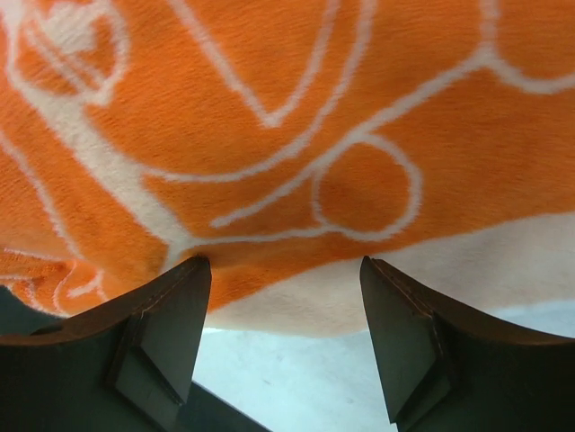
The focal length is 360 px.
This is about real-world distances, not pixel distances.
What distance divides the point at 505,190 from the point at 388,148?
4.5 centimetres

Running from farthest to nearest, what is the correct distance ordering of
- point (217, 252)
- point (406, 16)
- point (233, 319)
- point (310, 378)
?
point (310, 378)
point (233, 319)
point (217, 252)
point (406, 16)

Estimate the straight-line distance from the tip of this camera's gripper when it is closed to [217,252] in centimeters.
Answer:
2.7

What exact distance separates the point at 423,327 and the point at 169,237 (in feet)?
0.347

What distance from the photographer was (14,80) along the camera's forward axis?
4.59 inches

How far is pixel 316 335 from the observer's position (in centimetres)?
19.2

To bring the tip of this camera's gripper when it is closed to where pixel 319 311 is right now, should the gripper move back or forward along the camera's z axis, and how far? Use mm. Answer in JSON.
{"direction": "forward", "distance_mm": 31}

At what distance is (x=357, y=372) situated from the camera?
210 mm

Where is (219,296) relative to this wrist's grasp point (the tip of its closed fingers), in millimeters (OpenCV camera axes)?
(-29, 21, 24)

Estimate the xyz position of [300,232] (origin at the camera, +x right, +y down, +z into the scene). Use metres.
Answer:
(0.006, 0.008, 0.150)

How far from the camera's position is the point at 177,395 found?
0.104 metres

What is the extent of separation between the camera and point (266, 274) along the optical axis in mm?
166

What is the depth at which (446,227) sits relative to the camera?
0.461 ft

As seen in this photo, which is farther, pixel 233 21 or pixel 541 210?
pixel 541 210

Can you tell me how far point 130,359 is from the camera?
0.240 ft

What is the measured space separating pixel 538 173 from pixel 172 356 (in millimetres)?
132

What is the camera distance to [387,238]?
14.9cm

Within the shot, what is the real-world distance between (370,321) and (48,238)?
135 mm

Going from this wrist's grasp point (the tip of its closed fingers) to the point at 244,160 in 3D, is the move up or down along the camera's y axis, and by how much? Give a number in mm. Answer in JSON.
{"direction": "up", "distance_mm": 38}

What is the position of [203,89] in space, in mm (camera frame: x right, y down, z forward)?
(-27, -42, 118)

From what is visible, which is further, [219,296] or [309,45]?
[219,296]

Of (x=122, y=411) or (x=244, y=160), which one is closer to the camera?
(x=122, y=411)

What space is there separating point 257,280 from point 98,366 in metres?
0.110

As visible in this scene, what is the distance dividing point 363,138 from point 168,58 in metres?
0.071

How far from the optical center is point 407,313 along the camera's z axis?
0.091 meters

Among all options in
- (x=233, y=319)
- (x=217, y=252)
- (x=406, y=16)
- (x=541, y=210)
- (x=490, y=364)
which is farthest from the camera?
(x=233, y=319)

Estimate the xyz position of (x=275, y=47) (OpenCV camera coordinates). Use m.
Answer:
(-0.003, -0.053, 0.111)
